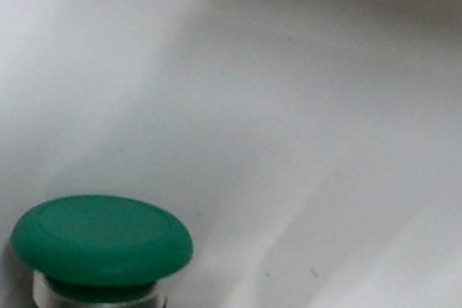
length of the green-capped button - 3.7 centimeters
